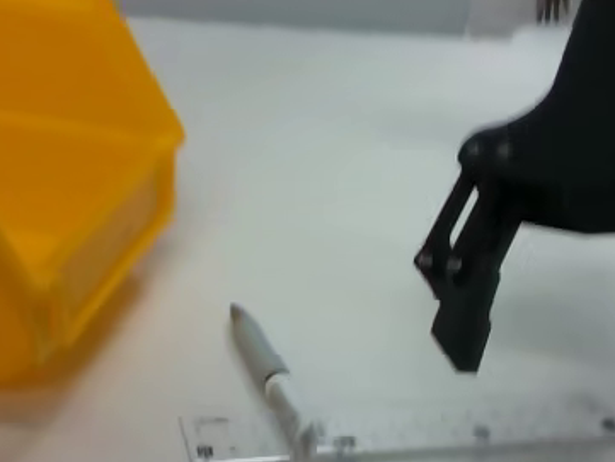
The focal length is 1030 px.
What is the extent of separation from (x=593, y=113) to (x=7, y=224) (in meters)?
0.275

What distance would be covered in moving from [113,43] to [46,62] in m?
0.032

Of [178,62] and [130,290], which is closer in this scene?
[130,290]

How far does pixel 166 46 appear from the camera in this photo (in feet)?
2.375

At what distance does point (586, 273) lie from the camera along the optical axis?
479 mm

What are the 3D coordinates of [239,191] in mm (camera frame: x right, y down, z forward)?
(-35, -20, 538)

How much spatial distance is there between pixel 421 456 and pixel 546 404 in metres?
0.057

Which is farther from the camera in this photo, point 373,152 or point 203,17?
point 203,17

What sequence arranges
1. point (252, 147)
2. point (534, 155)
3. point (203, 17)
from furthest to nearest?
point (203, 17), point (252, 147), point (534, 155)

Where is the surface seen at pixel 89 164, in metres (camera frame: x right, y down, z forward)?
(-0.095, -0.029, 0.452)

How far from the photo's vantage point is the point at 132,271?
0.464 meters

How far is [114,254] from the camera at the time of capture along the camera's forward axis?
0.402 m

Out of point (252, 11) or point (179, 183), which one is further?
point (252, 11)

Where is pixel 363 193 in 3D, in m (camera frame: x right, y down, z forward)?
(0.029, -0.019, 0.541)

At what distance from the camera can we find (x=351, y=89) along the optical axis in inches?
26.27

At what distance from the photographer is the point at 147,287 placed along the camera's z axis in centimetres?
45.3

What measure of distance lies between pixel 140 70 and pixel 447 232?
0.174m

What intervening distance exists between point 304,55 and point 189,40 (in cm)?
8.4

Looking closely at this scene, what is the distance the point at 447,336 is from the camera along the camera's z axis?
0.318 meters

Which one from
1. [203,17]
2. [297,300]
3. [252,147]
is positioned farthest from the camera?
[203,17]

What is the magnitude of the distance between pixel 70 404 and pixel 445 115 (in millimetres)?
333

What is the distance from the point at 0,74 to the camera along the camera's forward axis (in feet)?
1.473

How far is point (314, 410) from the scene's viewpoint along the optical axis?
0.373m
